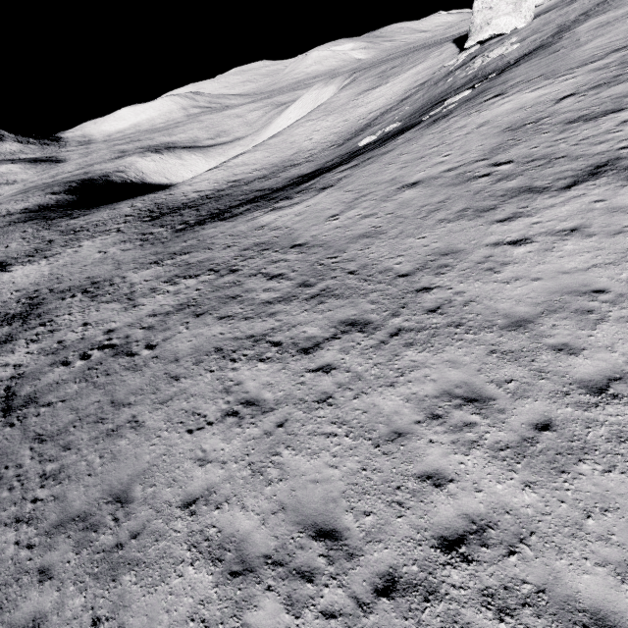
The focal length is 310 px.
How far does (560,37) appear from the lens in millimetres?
24781

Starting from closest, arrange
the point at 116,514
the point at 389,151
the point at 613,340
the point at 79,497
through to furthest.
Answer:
the point at 613,340 → the point at 116,514 → the point at 79,497 → the point at 389,151

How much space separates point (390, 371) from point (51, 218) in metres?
74.7

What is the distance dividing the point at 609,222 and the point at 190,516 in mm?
13672

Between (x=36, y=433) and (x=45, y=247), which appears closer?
(x=36, y=433)

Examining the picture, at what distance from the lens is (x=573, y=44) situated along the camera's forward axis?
21453mm

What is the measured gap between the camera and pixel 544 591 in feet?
14.9

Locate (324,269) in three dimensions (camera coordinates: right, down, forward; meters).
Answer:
(0.45, -1.95, 13.72)

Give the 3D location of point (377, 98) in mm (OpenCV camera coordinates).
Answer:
(10003, -34040, 49625)

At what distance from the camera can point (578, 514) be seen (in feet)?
16.4

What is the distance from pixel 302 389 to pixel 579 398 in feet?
20.6

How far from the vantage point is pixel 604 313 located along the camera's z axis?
23.7 ft

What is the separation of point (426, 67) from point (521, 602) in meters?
62.0

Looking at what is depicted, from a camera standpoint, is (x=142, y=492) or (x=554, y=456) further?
(x=142, y=492)

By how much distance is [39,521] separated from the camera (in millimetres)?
8562

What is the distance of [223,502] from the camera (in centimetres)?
728

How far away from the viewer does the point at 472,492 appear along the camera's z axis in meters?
5.74

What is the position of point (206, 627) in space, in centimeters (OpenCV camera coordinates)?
(-192, 561, 562)

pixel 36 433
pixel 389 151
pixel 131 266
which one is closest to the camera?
pixel 36 433

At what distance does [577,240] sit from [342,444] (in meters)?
8.81

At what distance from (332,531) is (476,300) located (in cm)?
695

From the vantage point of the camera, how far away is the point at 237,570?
6129 millimetres

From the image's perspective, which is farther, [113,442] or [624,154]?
[624,154]
